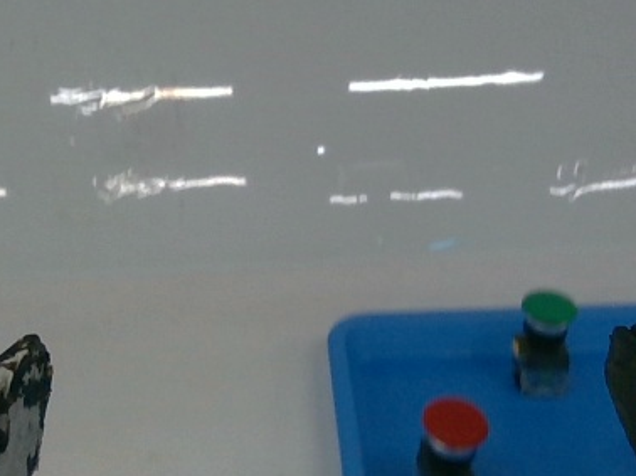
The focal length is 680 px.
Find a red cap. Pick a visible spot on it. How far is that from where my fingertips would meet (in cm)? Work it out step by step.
Where the fingertips would meet: at (335, 350), depth ≈ 10.0 cm
Red cap: at (455, 423), depth ≈ 39.2 cm
Forward = object depth - fingertip depth = 39.2 - 10.0 = 29.2 cm
Right of the fingertips ≈ 9.5 cm
Down from the fingertips ≈ 10.9 cm
Total distance = √(forward² + right² + down²) = √(29.2² + 9.5² + 10.9²) = 32.6 cm
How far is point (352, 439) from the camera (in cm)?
44.0
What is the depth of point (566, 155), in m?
0.718
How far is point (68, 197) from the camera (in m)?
0.713
